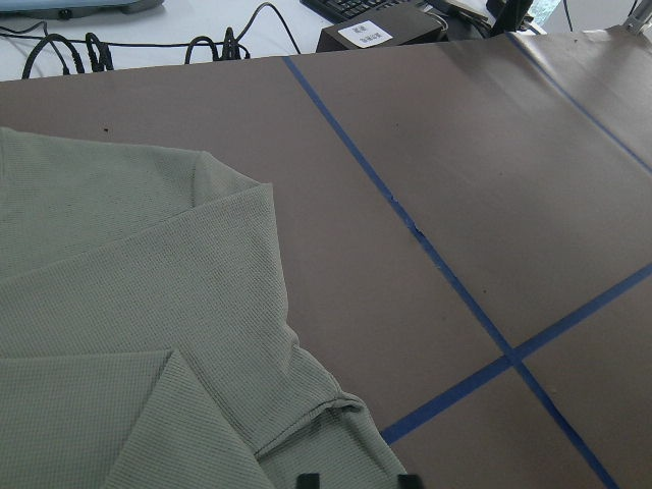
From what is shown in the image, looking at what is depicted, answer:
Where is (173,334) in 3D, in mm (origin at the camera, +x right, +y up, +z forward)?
(-103, -59, 319)

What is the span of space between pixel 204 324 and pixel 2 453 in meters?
0.131

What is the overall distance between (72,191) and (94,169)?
2.7 cm

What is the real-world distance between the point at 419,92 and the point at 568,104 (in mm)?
248

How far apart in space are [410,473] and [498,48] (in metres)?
0.647

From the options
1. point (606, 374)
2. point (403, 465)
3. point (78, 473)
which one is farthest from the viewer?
point (606, 374)

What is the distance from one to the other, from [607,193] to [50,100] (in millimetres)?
602

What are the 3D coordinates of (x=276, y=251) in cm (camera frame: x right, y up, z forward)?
(-4.0, -0.3, 38.4)

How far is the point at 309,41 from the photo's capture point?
79.0 cm

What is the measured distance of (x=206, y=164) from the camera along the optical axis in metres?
0.419

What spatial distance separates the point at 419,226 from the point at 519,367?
14.9cm

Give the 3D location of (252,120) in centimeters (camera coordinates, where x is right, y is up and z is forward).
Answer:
(-7.4, 12.6, 47.1)

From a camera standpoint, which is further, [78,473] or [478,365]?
[478,365]

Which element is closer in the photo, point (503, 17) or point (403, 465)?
point (403, 465)

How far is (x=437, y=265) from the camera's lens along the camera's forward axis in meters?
0.422

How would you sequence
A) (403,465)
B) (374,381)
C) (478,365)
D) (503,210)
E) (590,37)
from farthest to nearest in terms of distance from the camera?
1. (590,37)
2. (503,210)
3. (478,365)
4. (374,381)
5. (403,465)

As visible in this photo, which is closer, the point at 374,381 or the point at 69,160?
the point at 374,381

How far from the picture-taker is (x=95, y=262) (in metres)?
0.335

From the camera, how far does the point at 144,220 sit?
1.204ft

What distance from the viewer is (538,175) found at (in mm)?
549

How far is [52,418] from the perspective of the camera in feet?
0.886

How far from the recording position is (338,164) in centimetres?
46.7

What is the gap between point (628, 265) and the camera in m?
0.496
